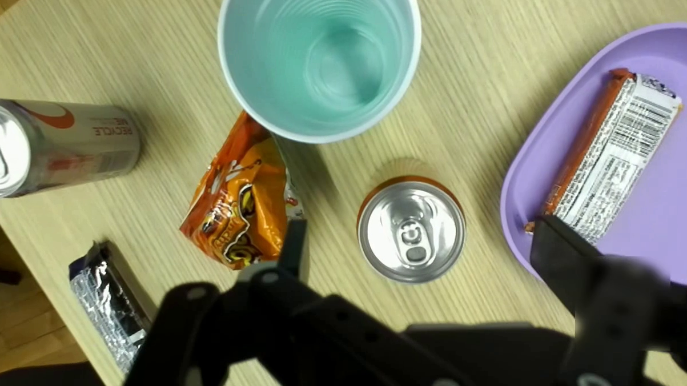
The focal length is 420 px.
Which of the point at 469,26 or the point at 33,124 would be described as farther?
the point at 469,26

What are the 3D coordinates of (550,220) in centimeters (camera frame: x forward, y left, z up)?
(15.0, -7.4, -1.0)

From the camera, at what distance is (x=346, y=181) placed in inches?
12.40

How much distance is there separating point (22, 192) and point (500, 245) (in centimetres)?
31.1

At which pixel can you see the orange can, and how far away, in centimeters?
(412, 231), 21.0 centimeters

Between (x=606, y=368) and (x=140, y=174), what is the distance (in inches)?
13.25

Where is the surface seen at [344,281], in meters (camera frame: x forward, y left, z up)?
(0.329, -0.001, -0.070)

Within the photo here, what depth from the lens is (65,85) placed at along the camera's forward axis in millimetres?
327

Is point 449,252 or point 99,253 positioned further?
point 99,253

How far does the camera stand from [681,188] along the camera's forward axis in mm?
287

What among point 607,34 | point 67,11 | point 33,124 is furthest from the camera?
point 67,11

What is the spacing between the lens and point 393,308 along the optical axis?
0.328 meters

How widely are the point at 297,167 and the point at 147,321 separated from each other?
0.606 feet

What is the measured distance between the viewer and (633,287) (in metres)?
0.097

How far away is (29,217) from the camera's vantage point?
35.1 centimetres

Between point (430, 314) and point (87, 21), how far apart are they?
0.347 meters

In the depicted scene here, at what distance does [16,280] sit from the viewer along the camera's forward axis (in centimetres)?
121.0

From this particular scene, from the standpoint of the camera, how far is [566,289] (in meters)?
0.135
